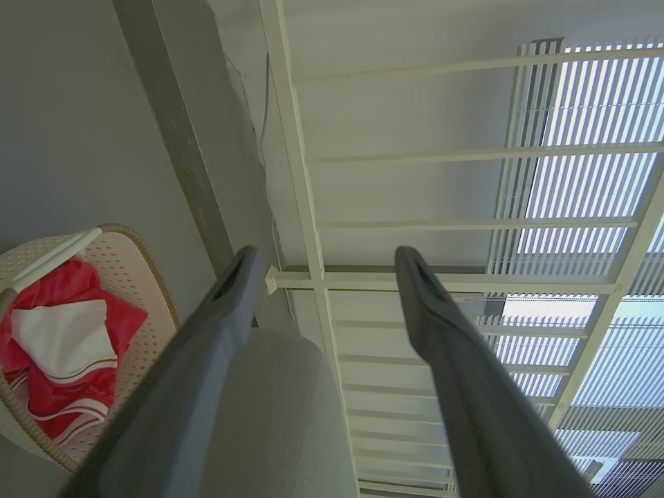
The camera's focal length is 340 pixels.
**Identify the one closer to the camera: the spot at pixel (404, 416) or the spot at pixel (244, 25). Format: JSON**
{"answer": "spot at pixel (244, 25)"}

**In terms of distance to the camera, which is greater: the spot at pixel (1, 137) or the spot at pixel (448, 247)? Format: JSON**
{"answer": "spot at pixel (448, 247)"}

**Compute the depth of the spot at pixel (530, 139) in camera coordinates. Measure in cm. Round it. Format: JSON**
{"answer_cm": 87}

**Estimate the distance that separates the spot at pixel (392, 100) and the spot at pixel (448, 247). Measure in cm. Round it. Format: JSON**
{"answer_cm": 52}

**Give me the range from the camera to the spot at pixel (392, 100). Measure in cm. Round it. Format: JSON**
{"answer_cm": 96}

